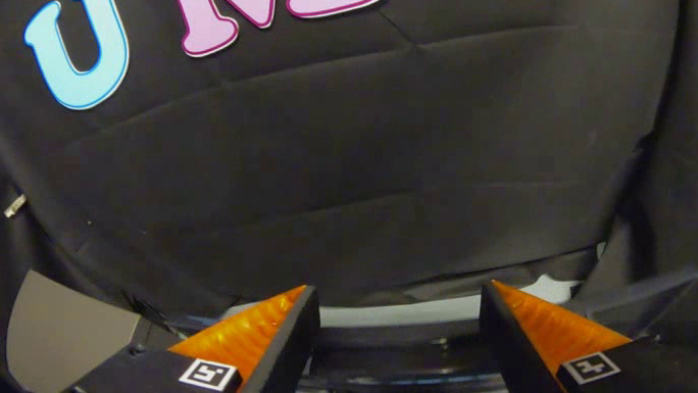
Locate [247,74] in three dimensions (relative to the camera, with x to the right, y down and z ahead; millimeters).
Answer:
(-177, -228, 509)

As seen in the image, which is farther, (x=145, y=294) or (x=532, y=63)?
(x=145, y=294)

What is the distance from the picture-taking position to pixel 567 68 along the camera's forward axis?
17.95 inches

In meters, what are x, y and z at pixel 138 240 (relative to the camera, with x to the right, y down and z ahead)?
(-0.616, 0.162, 0.826)

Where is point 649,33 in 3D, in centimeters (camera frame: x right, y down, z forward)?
(56.2, -34.4, 36.2)

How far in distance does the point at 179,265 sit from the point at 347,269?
0.509 m

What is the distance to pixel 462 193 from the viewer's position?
0.680m

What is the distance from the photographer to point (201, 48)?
0.476 meters

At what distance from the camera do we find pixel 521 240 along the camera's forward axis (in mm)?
807

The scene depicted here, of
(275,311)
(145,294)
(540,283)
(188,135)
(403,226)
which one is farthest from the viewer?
(145,294)

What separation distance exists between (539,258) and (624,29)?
2.522ft

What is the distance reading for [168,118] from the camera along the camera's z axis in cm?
56.9

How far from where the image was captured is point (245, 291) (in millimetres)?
993

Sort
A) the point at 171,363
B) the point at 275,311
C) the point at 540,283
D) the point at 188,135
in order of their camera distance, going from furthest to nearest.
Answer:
the point at 540,283 → the point at 188,135 → the point at 275,311 → the point at 171,363

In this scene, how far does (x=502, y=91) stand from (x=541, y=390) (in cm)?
55.7

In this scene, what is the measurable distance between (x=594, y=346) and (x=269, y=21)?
1.817 feet

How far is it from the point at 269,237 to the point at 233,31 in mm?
531

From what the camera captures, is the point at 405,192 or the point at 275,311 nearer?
the point at 275,311

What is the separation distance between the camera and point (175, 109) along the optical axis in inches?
21.86

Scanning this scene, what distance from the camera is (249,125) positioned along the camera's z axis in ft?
1.901

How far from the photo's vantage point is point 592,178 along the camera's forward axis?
638mm

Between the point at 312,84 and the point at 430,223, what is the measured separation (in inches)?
17.35

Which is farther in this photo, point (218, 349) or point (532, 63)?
point (532, 63)
